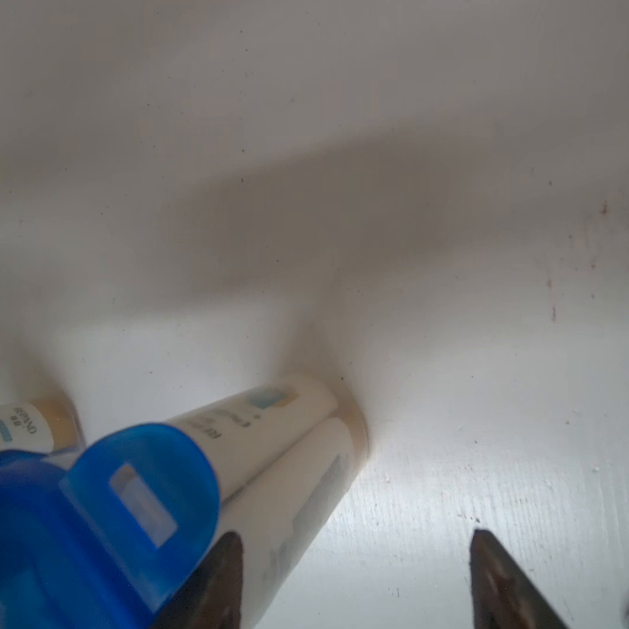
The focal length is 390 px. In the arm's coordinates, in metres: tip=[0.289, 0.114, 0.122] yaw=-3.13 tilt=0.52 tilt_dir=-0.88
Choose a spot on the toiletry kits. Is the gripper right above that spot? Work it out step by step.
Toiletry kits: pixel (282, 424)
Where the gripper would land: (429, 421)
Offset right in the image ≈ -0.055 m
Offset up in the image ≈ 0.008 m
Image right, in the arm's axes = (cos(yaw), sin(yaw)) = (cos(-3.13), sin(-3.13)) = (-1.000, -0.012)
Image up, in the arm's axes = (-sin(yaw), cos(yaw)) = (0.012, -1.000)
Move = offset right × image right + offset up × image up = -0.055 × (-1.000, -0.012) + 0.008 × (0.012, -1.000) = (0.055, -0.007) m
Goal = tip + move = (0.289, 0.114) + (0.055, -0.007) = (0.344, 0.107) m
Length of the move = √(0.055² + (-0.007)²) = 0.055 m
Lined up (within 0.02 m)? 0.055 ≥ 0.02, so no
